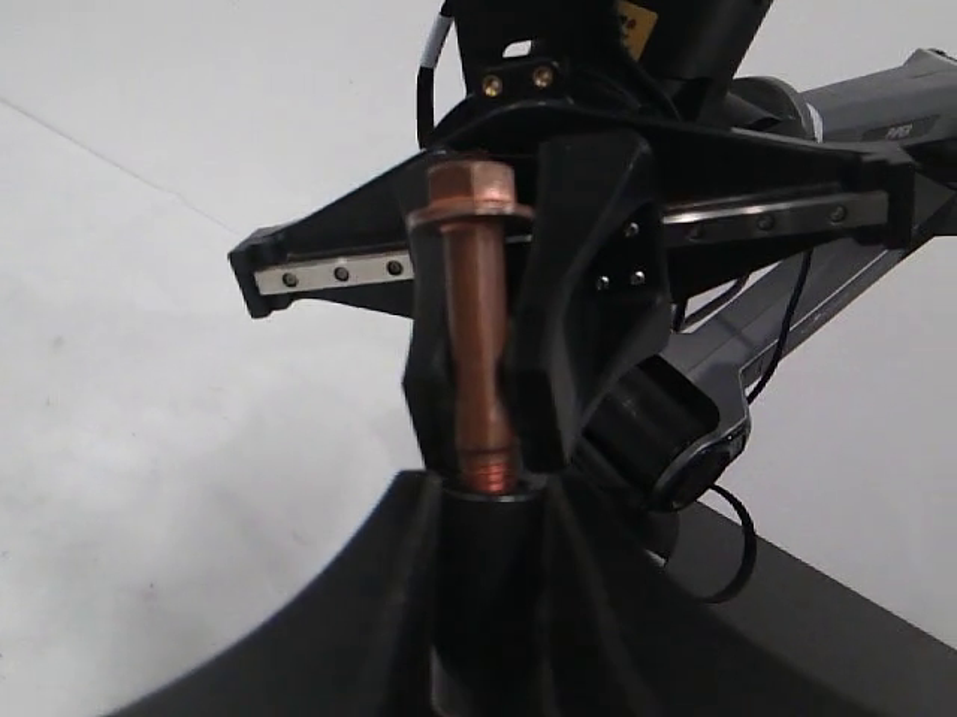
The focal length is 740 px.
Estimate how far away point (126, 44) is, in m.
0.634
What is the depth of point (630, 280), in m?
0.165
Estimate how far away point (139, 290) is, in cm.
52.1
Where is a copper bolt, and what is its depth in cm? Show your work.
Location: (470, 190)
Edges: (458, 454), (473, 160)
Span in the image = √((473 − 458)² + (454 − 160)²) = 294 px
Real span ≈ 4.5 cm
Depth = focal length × real span / span in the image = 740 × 4.5 / 294 = 11.3 cm
